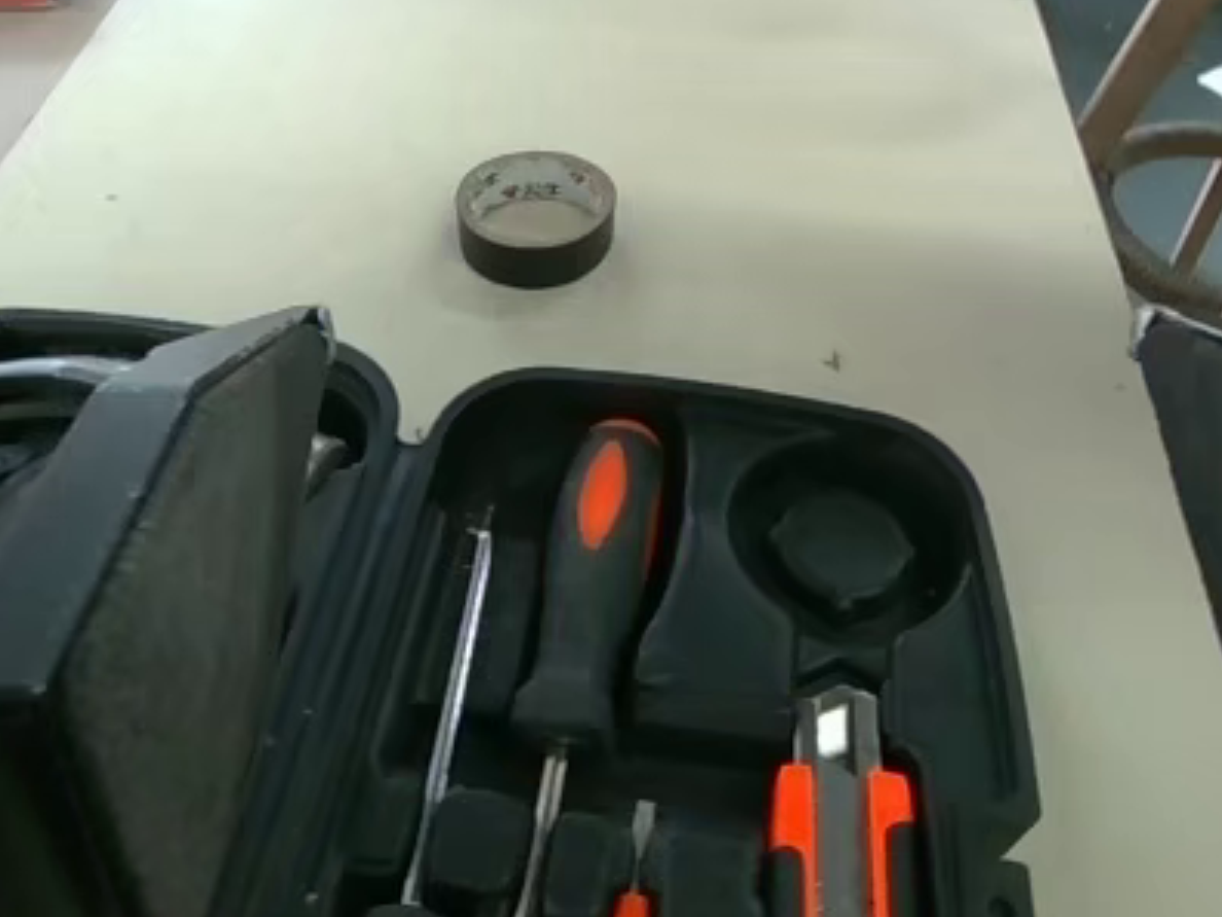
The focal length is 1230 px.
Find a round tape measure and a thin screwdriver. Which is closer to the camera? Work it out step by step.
Round tape measure: pixel (532, 208), depth: about 36.8 cm
Thin screwdriver: pixel (609, 507), depth: about 28.1 cm
Comparison: 28.1 < 36.8
Closer to the camera: thin screwdriver
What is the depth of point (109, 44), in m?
0.455
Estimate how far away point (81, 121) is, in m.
0.418
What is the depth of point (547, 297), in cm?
36.2
